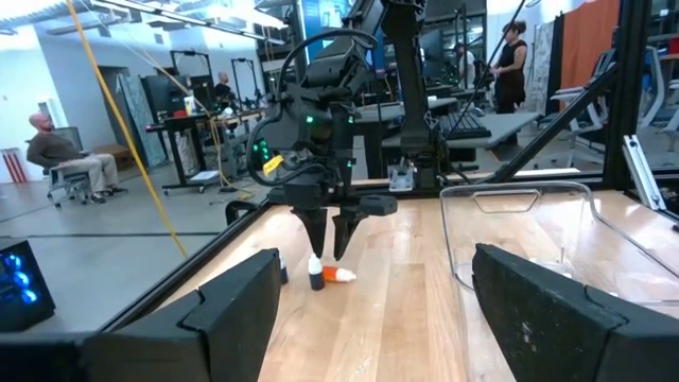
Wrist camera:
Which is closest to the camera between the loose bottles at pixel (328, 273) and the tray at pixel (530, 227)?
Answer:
The loose bottles.
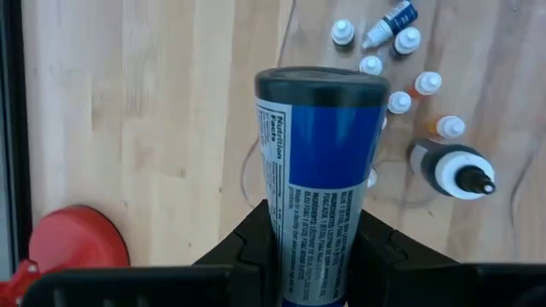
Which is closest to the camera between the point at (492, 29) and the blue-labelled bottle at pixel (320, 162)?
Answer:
The blue-labelled bottle at pixel (320, 162).
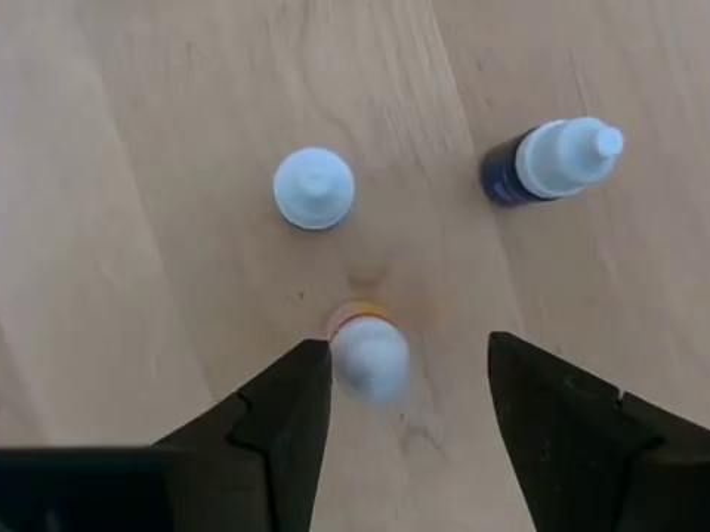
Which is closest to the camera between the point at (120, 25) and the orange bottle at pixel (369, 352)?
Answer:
The orange bottle at pixel (369, 352).
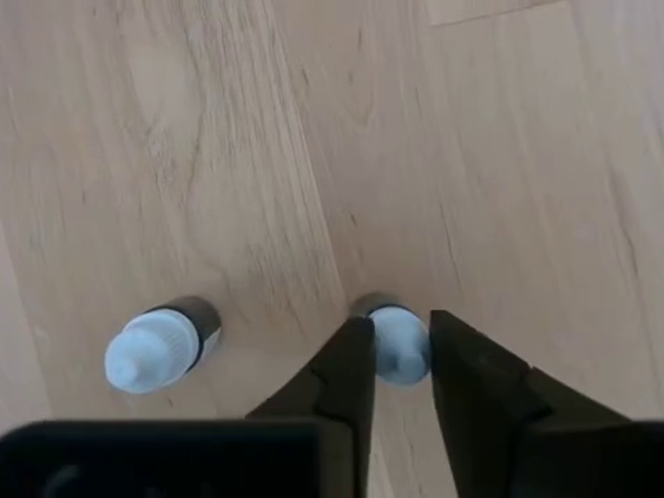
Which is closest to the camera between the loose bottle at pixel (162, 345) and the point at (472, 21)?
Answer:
The loose bottle at pixel (162, 345).
